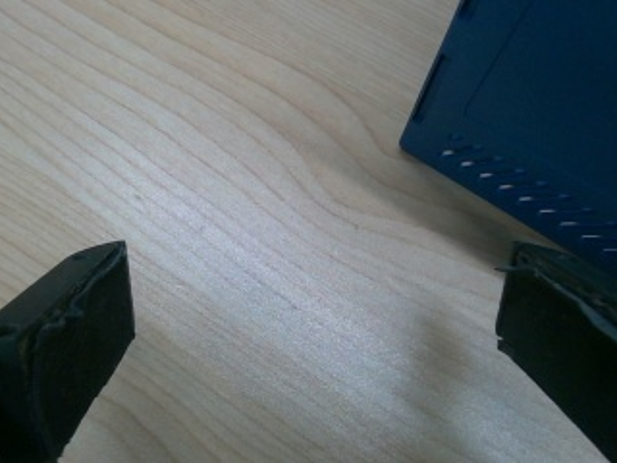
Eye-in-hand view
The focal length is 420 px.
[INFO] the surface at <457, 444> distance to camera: 10.8 cm
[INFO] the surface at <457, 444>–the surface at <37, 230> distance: 13.4 cm
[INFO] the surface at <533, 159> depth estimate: 11.4 cm
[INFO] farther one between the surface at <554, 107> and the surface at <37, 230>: the surface at <37, 230>
